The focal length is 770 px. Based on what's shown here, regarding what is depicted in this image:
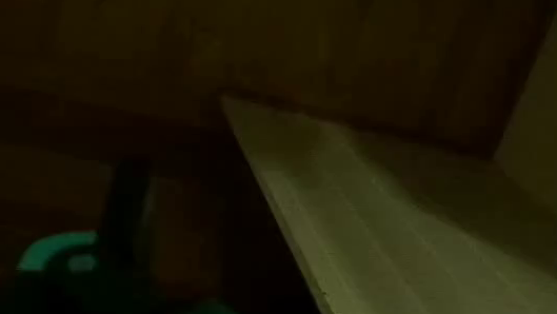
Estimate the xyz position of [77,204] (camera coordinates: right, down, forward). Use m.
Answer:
(-0.302, 0.072, 1.149)

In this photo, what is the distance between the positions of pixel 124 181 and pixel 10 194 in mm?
1039

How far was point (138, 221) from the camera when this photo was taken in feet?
0.428

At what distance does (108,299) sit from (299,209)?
2.576ft

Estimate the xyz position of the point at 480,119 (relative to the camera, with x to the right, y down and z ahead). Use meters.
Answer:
(0.327, -0.063, 1.286)

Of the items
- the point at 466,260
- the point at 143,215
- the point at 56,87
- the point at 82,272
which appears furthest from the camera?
the point at 56,87

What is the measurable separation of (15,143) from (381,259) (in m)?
0.551

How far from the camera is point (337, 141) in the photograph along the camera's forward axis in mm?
1135

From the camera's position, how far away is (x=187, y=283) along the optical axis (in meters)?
1.283

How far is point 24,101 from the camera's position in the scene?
3.465ft

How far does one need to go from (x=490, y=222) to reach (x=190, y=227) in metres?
0.446

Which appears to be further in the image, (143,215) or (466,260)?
(466,260)

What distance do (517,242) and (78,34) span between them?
25.53 inches

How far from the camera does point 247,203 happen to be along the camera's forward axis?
1.223 metres

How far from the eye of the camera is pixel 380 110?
122.2 centimetres

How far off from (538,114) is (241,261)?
533 mm

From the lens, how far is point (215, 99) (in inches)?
44.51

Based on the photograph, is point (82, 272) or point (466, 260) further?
point (466, 260)

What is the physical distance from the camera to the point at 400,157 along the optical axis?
1.185 meters

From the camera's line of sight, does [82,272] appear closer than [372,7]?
Yes

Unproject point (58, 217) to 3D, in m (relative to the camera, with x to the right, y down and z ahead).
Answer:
(-0.331, 0.091, 1.151)

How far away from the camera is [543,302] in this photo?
92.1cm

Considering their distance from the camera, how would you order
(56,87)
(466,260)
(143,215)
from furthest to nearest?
1. (56,87)
2. (466,260)
3. (143,215)
